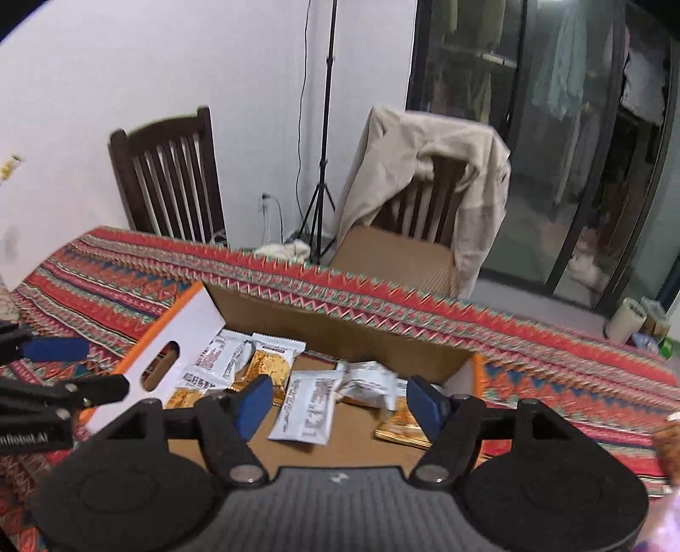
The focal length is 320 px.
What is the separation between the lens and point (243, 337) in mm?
366

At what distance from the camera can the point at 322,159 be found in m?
1.518

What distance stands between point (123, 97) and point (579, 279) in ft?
9.283

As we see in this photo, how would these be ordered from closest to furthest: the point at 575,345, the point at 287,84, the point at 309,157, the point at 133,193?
the point at 575,345 → the point at 133,193 → the point at 287,84 → the point at 309,157

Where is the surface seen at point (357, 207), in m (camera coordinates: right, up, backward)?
(0.055, 0.339, -1.047)

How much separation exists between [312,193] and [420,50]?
3.370 ft

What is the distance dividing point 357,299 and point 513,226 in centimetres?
194.3

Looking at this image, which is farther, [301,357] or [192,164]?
[192,164]

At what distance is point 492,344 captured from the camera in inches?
16.06

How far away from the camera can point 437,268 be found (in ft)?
3.192

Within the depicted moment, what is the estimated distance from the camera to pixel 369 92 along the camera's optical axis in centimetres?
131.3

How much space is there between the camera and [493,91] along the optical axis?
54.07 inches

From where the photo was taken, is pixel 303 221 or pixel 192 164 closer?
pixel 192 164

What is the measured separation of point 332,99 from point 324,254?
885mm

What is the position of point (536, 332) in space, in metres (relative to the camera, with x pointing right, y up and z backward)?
(0.308, -0.041, -0.431)

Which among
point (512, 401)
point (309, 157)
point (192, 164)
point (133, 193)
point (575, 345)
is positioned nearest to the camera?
point (512, 401)

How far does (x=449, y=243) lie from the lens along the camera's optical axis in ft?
3.500

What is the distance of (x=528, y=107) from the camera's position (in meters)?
1.452

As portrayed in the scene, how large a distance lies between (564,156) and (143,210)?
237.6 centimetres

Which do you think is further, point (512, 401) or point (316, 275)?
point (316, 275)

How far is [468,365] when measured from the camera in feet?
0.988

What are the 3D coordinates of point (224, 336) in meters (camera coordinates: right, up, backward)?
(-0.144, -0.037, -0.369)

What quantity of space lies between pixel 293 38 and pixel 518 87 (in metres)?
1.161
